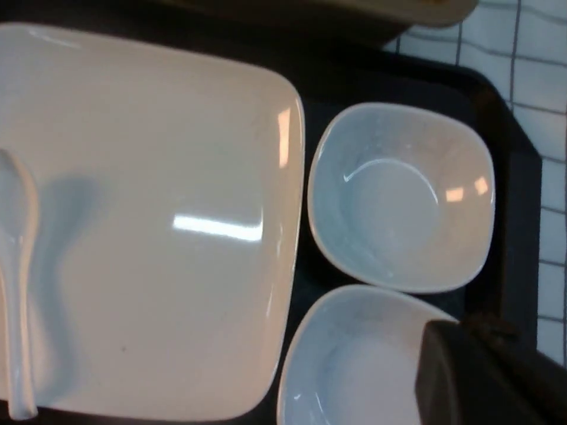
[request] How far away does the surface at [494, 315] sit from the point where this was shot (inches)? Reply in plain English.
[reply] Around 14.5 in.
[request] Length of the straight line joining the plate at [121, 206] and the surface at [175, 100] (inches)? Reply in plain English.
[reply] My estimate is 3.4 in.
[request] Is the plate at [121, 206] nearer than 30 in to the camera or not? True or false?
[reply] true
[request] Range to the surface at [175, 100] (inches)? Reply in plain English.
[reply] Estimated at 15.0 in.
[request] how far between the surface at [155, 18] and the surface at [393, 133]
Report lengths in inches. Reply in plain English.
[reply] About 7.7 in, straight-line.
